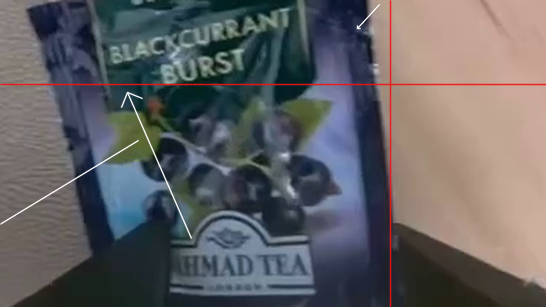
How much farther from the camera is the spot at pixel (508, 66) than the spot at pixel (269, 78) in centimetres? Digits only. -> 2.3
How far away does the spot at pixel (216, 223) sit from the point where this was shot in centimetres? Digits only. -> 9.0
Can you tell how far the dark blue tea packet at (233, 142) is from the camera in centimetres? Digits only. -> 8.6
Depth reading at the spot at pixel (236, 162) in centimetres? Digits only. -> 8.7
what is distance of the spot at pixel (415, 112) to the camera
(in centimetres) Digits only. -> 10.6
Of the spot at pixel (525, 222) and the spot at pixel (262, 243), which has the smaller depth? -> spot at pixel (262, 243)
